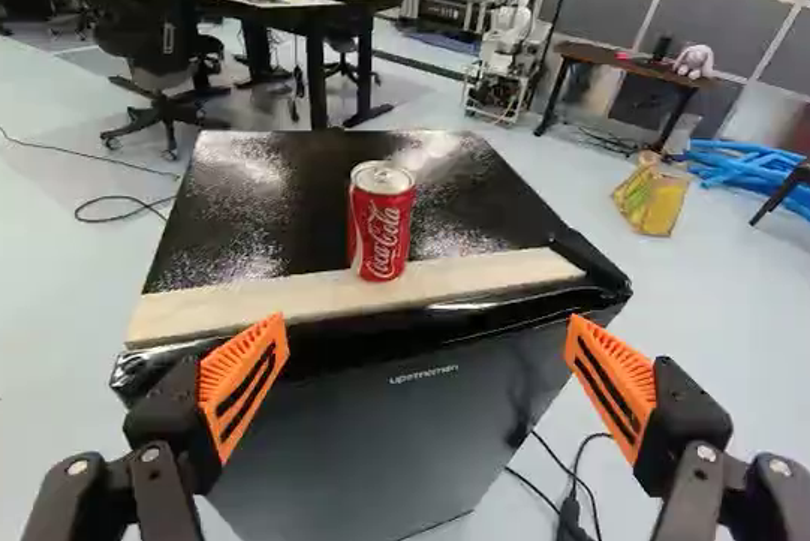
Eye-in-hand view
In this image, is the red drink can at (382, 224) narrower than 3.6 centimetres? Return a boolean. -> false
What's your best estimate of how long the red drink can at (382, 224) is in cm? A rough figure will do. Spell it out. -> eleven centimetres
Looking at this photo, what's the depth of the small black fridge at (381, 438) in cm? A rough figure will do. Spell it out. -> forty-three centimetres
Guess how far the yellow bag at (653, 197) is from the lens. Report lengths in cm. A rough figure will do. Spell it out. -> one hundred ninety-one centimetres
